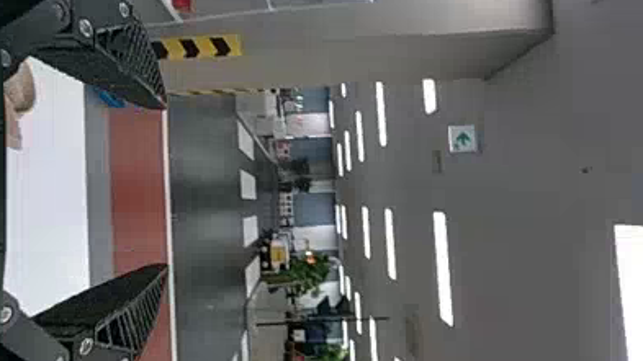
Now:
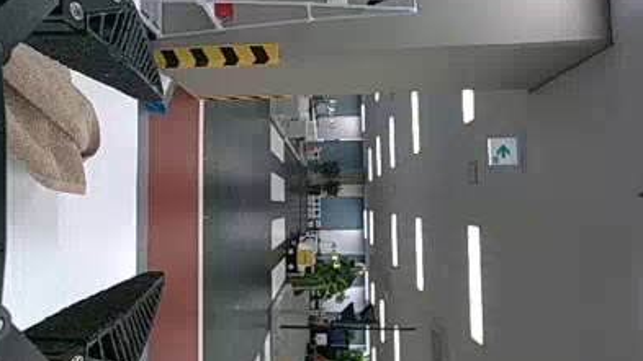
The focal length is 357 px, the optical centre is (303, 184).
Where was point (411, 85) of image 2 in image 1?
[372, 76]
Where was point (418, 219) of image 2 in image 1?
[387, 211]
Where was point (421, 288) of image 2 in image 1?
[393, 278]
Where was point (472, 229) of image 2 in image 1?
[437, 216]
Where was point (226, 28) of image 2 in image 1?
[185, 20]
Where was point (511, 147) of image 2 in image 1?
[470, 135]
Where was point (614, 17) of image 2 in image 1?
[554, 7]
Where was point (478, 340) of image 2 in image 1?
[449, 322]
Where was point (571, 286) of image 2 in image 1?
[529, 262]
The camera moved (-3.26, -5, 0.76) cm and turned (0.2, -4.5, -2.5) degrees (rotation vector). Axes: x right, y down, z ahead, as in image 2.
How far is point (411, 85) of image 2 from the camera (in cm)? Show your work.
In image 1: (372, 76)
Lens distortion: small
Without the rotation = (372, 76) rotated by (-0.2, 4.5, 2.5) degrees = (406, 79)
Parallax in y = 79 - 85 = -6 px, too small to triangulate
Depth ≈ 269.3 cm
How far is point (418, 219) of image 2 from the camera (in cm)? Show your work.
In image 1: (387, 211)
Lens distortion: small
Without the rotation = (387, 211) rotated by (-0.2, 4.5, 2.5) degrees = (416, 217)
Parallax in x = 416 - 418 = -2 px, too small to triangulate
Depth ≈ 636.4 cm
